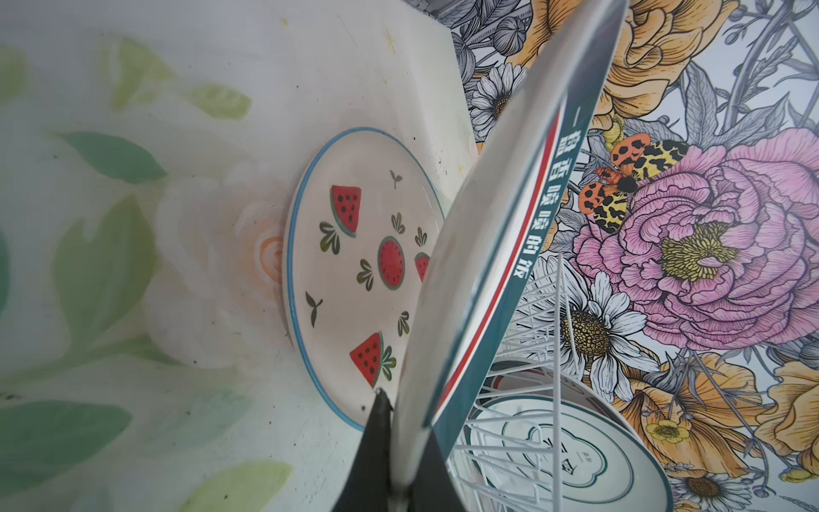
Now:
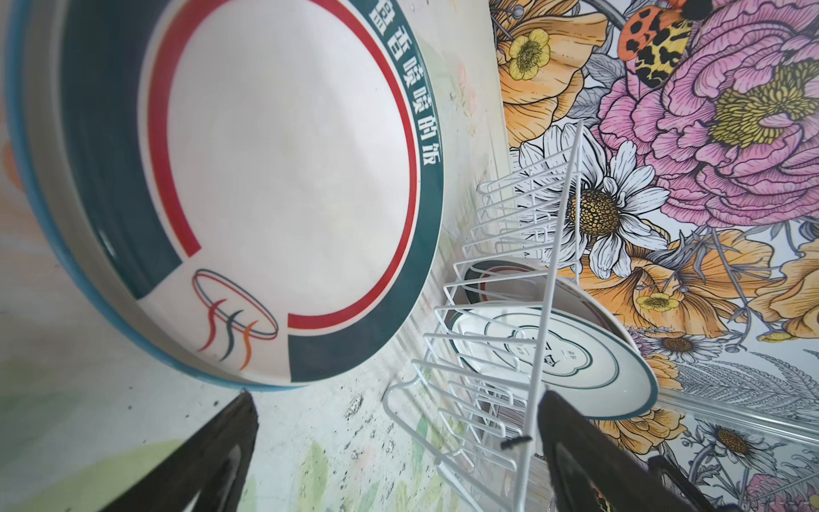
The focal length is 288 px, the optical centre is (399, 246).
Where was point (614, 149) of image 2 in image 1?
[592, 277]
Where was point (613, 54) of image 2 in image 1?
[576, 209]
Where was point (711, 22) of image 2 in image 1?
[639, 194]
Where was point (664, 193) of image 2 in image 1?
[642, 317]
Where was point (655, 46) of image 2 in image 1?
[605, 206]
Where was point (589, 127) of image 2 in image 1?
[568, 259]
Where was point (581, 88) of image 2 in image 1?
[557, 230]
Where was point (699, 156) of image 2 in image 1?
[661, 286]
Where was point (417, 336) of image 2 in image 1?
hidden
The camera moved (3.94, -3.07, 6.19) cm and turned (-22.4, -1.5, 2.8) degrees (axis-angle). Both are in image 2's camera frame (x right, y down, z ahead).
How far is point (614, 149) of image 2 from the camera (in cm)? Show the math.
Match in image 1: (592, 277)
Lens distortion: small
Without the rotation = (592, 277) rotated by (22.4, 1.5, -2.8) degrees = (610, 151)
Parallax in x = 610 − 614 = -4 px, too small to triangulate
Depth by eye ≈ 45.4 cm
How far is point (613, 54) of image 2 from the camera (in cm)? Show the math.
Match in image 1: (576, 209)
Lens distortion: small, but non-square pixels can throw off triangulation
Depth by eye ≈ 38.2 cm
